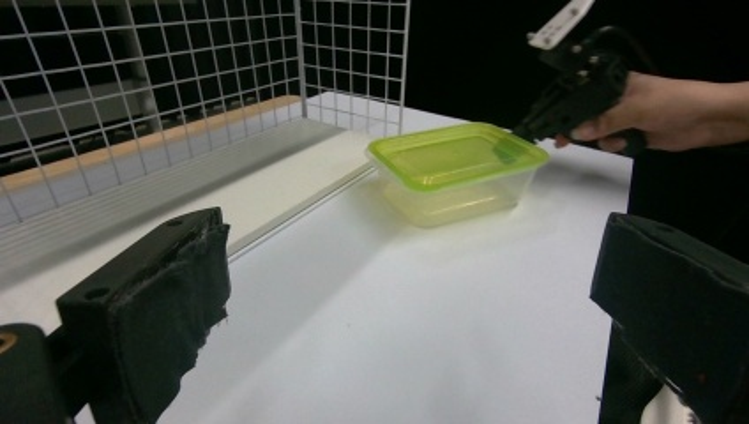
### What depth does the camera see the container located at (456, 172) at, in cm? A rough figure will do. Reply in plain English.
The distance from the camera to the container located at (456, 172) is 33 centimetres.

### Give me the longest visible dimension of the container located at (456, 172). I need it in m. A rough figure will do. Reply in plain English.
The true length of the container located at (456, 172), not its pixel size, is 0.16 metres.

